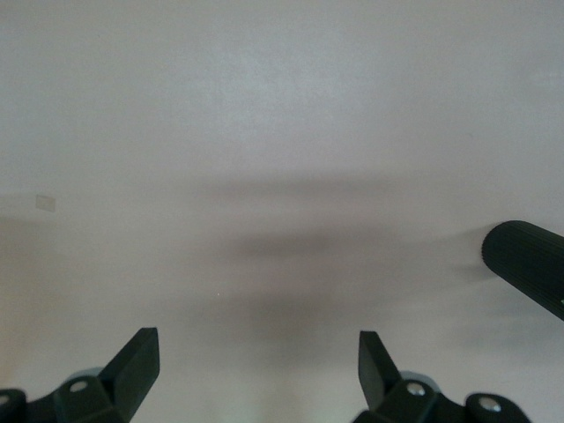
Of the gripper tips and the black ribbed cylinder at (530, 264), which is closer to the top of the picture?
the black ribbed cylinder at (530, 264)
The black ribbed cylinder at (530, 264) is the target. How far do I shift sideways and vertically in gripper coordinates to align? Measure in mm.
right by 340 and down by 42
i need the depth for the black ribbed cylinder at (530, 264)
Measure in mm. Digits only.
449
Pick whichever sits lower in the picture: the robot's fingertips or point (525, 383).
point (525, 383)
